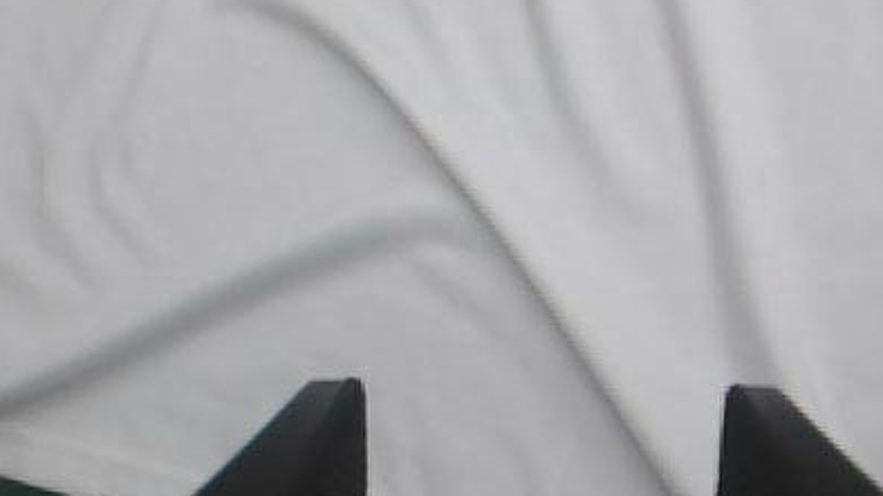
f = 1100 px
Q: Is the fingertip distance to the T-shirt at (489,21) shorter than 60 cm?
A: Yes
